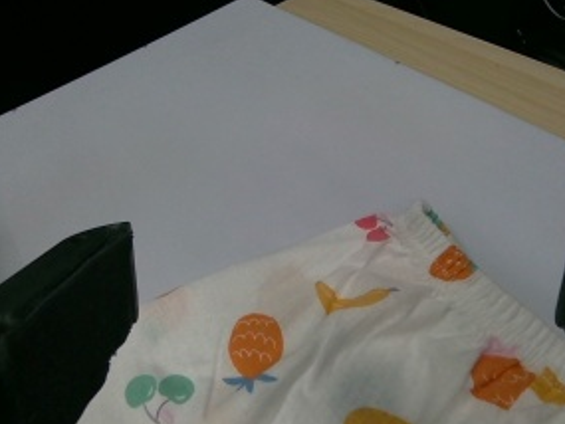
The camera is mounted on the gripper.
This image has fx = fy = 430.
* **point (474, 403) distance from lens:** 16 cm
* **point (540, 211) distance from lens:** 22 cm
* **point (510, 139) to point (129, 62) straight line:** 32 cm
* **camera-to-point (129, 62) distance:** 39 cm
